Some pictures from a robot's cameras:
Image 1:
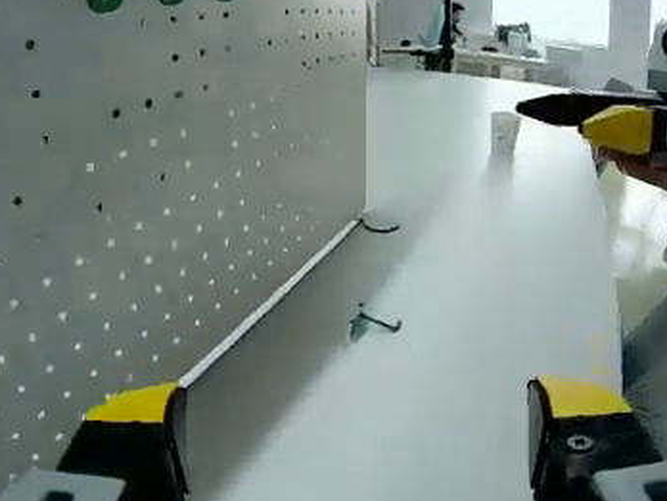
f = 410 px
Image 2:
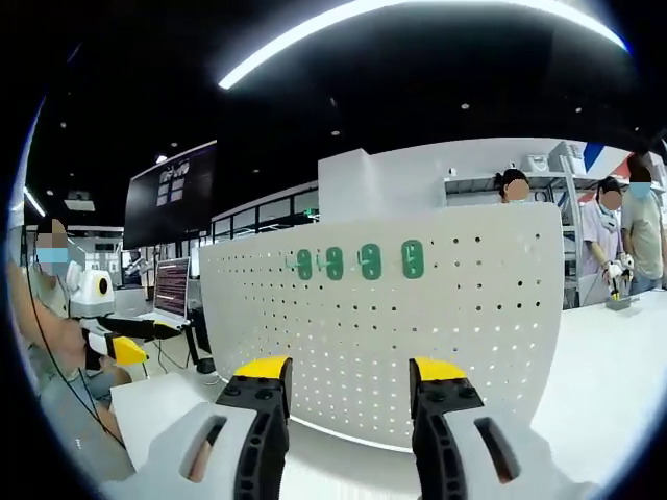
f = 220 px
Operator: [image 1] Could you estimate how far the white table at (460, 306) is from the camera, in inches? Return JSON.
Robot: {"result_in": 16.0}
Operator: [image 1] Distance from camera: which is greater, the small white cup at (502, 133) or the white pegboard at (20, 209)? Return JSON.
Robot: {"result": "small white cup"}
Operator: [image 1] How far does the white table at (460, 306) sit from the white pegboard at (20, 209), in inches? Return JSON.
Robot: {"result_in": 15.3}
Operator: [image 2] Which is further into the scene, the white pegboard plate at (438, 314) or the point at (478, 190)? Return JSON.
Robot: {"result": "point at (478, 190)"}
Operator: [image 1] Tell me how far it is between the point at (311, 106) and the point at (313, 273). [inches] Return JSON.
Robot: {"result_in": 7.4}
